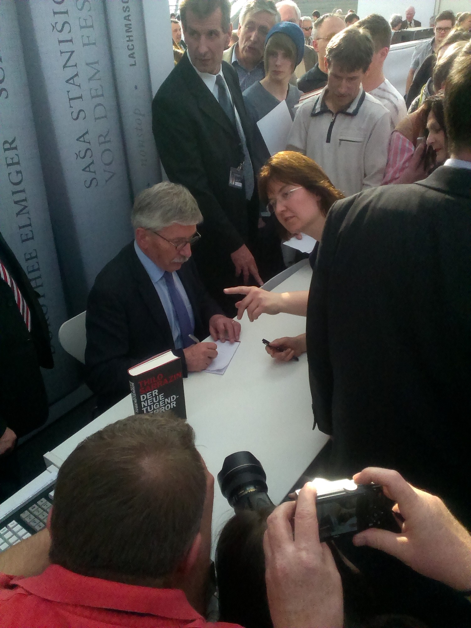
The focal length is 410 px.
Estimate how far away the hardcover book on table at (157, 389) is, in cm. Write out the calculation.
Opposite edges: (128, 370), (186, 418)
Real size ≈ 19.9 cm
Apparent size = sqrt((186 - 128)^2 + (418 - 370)^2) = 75 px
Depth = focal length * real size / apparent size = 410 * 19.9 / 75 = 108.8 cm
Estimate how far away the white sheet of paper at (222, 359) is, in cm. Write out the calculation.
Opposite edges: (227, 341), (216, 374)
Real size ≈ 13.6 cm
Apparent size = sqrt((227 - 216)^2 + (374 - 341)^2) = 35 px
Depth = focal length * real size / apparent size = 410 * 13.6 / 35 = 159.3 cm
